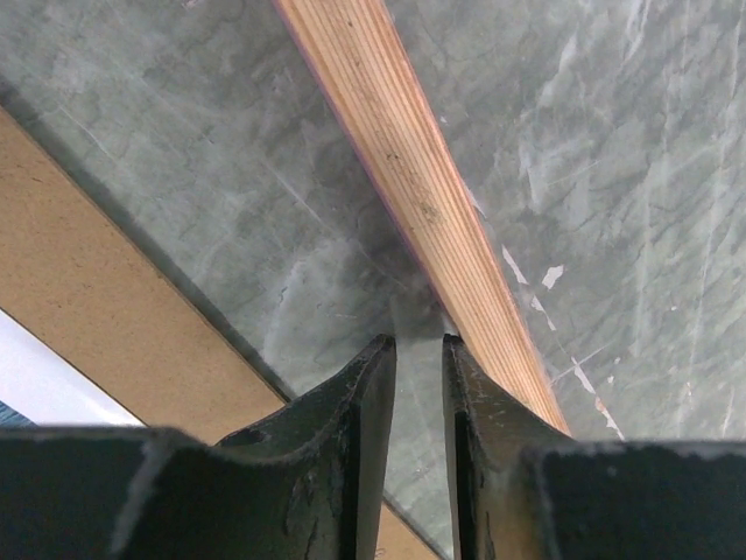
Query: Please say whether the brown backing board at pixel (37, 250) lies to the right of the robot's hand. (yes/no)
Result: no
